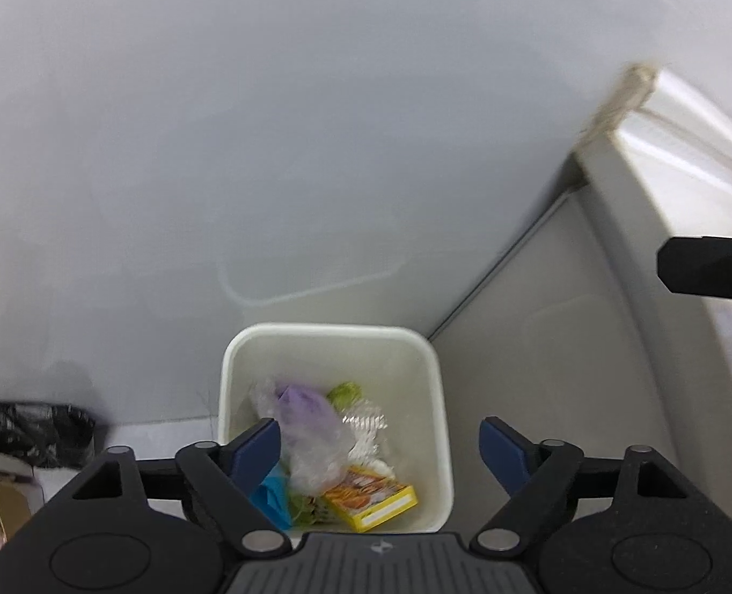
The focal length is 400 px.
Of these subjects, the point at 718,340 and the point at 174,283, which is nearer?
the point at 718,340

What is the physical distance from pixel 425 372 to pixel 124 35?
0.414 m

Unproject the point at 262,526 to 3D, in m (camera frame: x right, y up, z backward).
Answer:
(-0.019, -0.040, -0.060)

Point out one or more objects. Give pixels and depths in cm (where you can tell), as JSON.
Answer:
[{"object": "black plastic bag", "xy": [29, 431]}, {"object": "cardboard box", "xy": [2, 503]}, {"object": "white square bin", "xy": [440, 396], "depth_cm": 41.6}, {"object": "blue scrap", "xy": [276, 495]}, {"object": "yellow food box", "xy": [373, 498], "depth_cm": 38.5}]

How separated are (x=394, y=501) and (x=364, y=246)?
26.1 cm

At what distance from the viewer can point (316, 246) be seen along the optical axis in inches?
13.18

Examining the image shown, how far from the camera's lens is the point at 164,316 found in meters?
0.380

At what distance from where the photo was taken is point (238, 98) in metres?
0.198

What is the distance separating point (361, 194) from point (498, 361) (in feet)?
0.796

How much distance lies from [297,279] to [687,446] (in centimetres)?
34.8

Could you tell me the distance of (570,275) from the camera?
0.302 metres

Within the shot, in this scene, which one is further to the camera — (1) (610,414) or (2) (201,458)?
(1) (610,414)

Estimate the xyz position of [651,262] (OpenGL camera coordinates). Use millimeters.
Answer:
(183, 26, -206)

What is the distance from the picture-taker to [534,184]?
0.304 metres

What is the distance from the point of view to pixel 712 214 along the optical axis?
265 millimetres

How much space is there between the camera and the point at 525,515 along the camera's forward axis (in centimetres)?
6.1

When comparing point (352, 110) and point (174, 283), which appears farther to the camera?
point (174, 283)

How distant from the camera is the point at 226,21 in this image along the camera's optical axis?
0.510 ft
